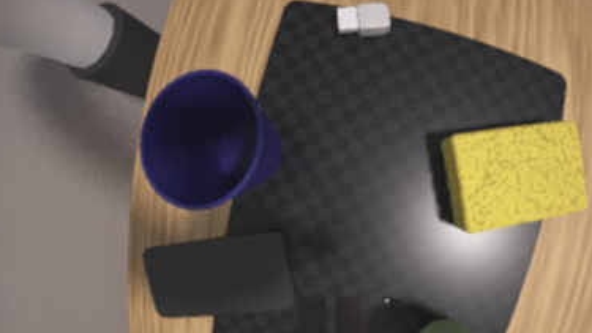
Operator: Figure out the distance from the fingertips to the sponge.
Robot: 17.5 cm
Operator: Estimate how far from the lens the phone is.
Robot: 28.1 cm
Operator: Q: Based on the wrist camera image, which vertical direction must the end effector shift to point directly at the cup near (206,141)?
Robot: up
